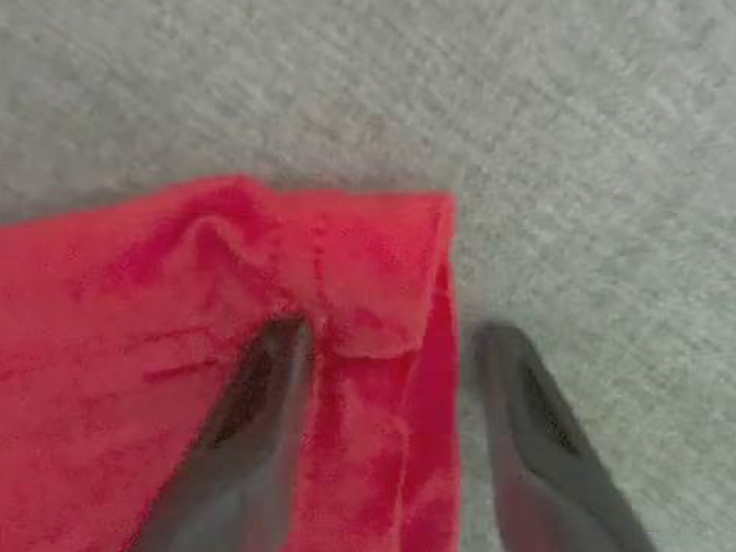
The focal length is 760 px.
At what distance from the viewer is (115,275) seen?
3.35 inches

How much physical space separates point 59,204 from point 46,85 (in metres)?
0.012

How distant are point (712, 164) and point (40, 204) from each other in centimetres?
7.6

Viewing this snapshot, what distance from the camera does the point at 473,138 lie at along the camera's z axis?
8.5cm

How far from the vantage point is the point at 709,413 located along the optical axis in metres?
0.098

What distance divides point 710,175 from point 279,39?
0.174ft

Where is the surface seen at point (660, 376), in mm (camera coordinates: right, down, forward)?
(37, 13, 96)

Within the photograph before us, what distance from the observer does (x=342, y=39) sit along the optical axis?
0.081m

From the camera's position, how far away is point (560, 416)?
0.082 metres

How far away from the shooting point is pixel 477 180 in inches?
3.40

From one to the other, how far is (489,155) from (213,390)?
43mm

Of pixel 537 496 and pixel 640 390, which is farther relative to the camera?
pixel 640 390

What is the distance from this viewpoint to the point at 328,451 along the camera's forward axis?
95 millimetres

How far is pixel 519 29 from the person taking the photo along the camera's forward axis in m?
0.083

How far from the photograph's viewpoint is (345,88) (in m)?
0.082

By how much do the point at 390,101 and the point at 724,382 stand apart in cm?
5.6

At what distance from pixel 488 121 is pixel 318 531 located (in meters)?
0.055

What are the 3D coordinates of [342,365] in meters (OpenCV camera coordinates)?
(-0.003, 0.011, 0.093)

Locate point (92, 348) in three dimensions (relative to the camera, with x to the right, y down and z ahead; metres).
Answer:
(-0.032, 0.009, 0.088)
